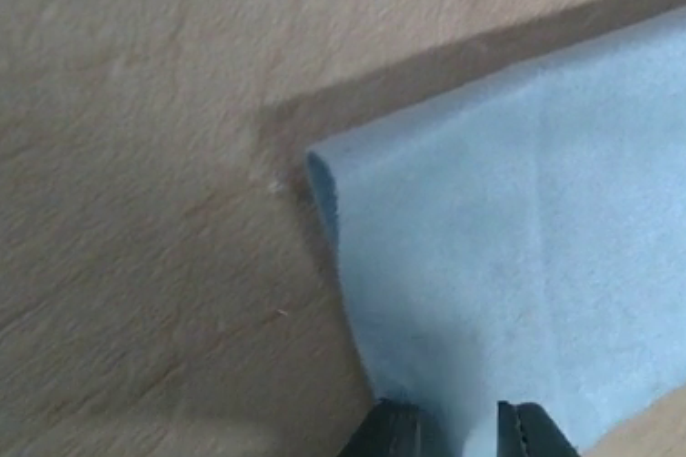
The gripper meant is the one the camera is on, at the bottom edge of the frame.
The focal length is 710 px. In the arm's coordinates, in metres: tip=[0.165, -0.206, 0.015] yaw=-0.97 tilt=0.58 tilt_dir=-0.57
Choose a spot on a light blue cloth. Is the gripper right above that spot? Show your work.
Light blue cloth: at (563, 232)
Going straight down, the gripper lands at: (446, 427)
Gap right in the image: about 0.020 m
Gap up in the image: about 0.025 m
Image right, in the arm's axes = (cos(yaw), sin(yaw)) = (cos(-0.97), sin(-0.97)) = (0.565, -0.825)
Image up, in the arm's axes = (-sin(yaw), cos(yaw)) = (0.825, 0.565)
Move = gap right * image right + gap up * image up = 0.020 * (0.565, -0.825) + 0.025 * (0.825, 0.565) = (0.032, -0.002) m
Goal = tip + move = (0.165, -0.206) + (0.032, -0.002) = (0.197, -0.208) m
Length of the move = sqrt(0.032^2 + (-0.002)^2) = 0.032 m
Lined up (within 0.02 m)? 0.032 >= 0.02, so no
